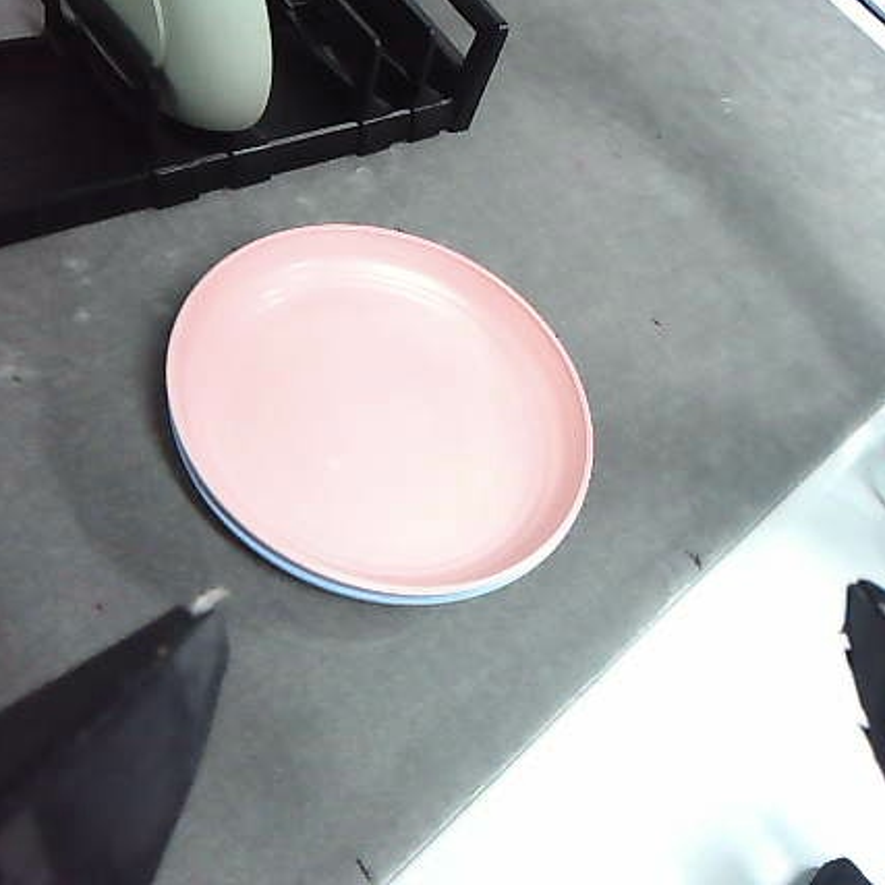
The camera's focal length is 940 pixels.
Query: Straight-line distance, gripper fingertips to the pink plate near column 382, row 413 in inches? Return JSON.
Result: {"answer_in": 13.6}
